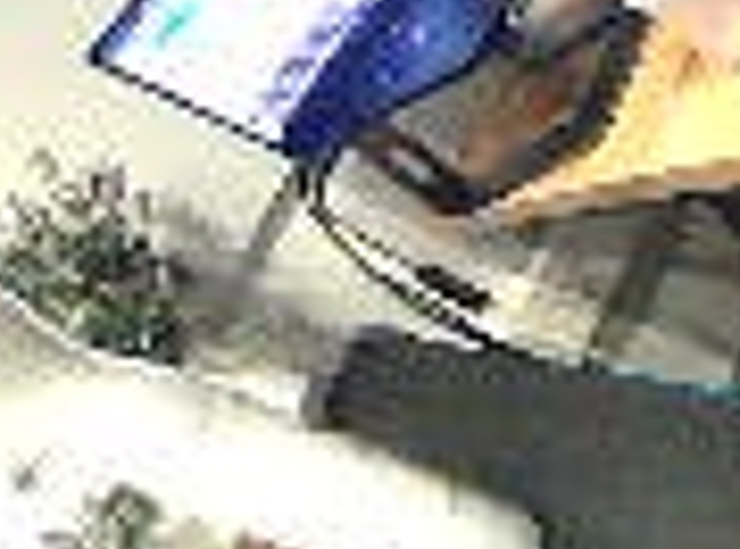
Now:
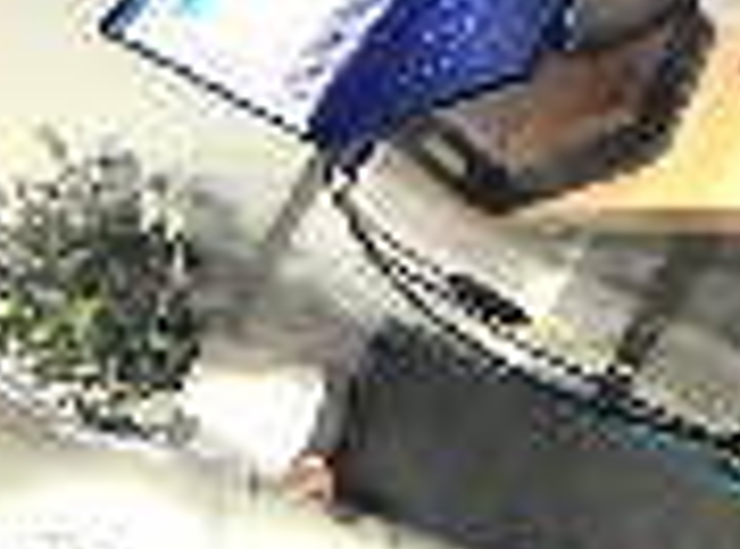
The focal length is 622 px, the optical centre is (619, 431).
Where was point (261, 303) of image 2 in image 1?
[243, 315]
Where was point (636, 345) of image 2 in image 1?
[605, 340]
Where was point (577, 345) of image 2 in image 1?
[545, 329]
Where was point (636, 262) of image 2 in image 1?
[598, 265]
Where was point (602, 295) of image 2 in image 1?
[571, 300]
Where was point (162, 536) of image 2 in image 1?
[151, 433]
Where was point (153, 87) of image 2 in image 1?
[139, 110]
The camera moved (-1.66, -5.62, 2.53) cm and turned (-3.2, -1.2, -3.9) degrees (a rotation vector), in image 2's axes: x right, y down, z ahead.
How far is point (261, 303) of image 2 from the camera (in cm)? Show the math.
Same point in image 1: (243, 315)
Lens distortion: too large to triangulate
Depth by eye ≈ 62.8 cm
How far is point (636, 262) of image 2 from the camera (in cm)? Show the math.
Same point in image 1: (598, 265)
Lens distortion: small
Without the rotation = (598, 265) rotated by (3.2, 1.2, 3.9) degrees = (624, 227)
Parallax in y = 227 − 262 = -35 px
Pixels from centre = 227 − 431 = -204 px
Depth = (focal length × move down − pixels from centre × move ahead) ÷ parallax = (622 × (-5.62) − (-204) × 2.53) ÷ (-35) = (-3495.64 − (-516.12)) ÷ (-35) = -2979.52 ÷ (-35) = 85.1 cm
